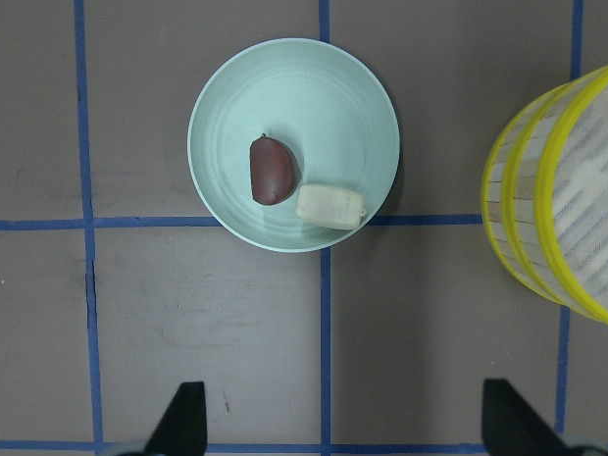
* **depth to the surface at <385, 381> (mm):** 467
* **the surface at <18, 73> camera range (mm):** 453
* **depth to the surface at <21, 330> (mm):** 476
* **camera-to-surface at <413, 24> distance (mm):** 436
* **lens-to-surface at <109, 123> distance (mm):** 455
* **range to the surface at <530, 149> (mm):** 357
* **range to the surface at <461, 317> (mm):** 458
